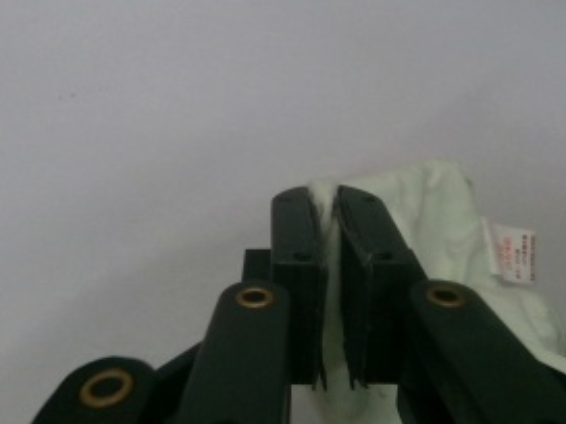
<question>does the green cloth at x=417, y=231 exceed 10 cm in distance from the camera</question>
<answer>yes</answer>
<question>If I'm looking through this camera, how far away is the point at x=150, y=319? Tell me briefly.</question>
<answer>The point at x=150, y=319 sits about 16.5 cm away.</answer>
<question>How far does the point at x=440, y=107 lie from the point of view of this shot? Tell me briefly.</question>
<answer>The camera is 26.4 cm from the point at x=440, y=107.</answer>
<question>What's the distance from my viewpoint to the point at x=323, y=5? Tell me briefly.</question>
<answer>Roughly 32.5 cm.</answer>
